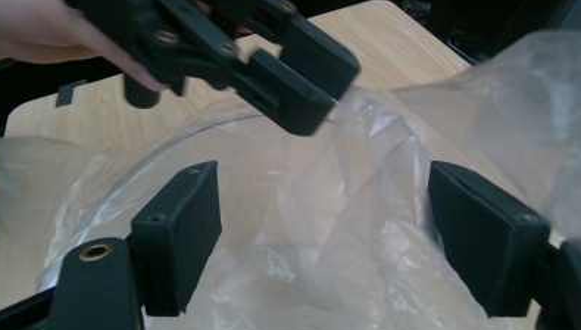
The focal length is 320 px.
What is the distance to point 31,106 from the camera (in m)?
0.448

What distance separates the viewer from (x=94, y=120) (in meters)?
0.422

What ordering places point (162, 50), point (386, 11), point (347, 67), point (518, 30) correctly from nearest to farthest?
point (162, 50), point (347, 67), point (386, 11), point (518, 30)

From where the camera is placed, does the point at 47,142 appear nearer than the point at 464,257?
No

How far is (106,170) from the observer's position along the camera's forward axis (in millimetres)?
369

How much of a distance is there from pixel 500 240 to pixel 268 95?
9.3cm

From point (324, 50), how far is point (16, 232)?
1.207ft

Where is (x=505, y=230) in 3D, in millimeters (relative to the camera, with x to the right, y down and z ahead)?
(45, 14, 65)

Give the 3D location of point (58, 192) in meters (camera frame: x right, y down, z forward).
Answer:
(-0.257, 0.030, 0.357)

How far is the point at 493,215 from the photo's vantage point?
68 mm

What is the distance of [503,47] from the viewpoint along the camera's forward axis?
1.261 metres

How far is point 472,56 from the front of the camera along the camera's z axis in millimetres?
1388

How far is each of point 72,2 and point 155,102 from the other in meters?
0.094

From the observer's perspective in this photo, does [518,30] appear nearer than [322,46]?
No

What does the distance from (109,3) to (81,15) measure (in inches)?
1.06

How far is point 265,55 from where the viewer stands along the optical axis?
12.6cm

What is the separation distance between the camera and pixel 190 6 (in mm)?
128

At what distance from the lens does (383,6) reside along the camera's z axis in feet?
1.713

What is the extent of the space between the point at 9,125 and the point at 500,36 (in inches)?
60.02

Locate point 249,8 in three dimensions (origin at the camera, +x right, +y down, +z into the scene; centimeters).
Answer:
(-2.0, -7.8, 15.8)

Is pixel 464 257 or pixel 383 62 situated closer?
pixel 464 257

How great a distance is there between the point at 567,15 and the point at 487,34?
0.247 m

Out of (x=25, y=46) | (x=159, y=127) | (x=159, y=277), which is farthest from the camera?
(x=159, y=127)
